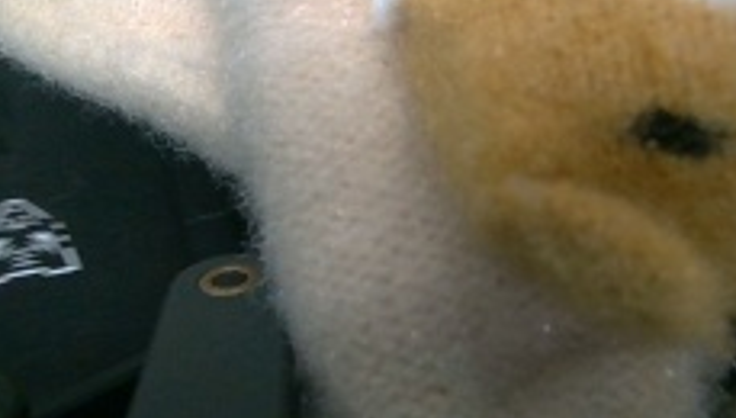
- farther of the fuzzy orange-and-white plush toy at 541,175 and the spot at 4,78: spot at 4,78
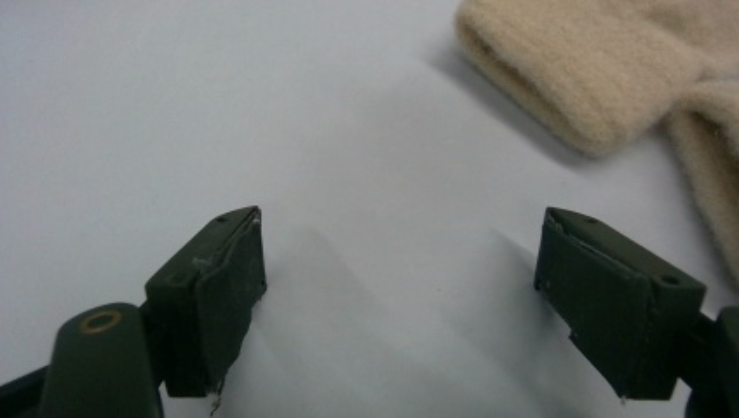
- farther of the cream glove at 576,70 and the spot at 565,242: cream glove at 576,70
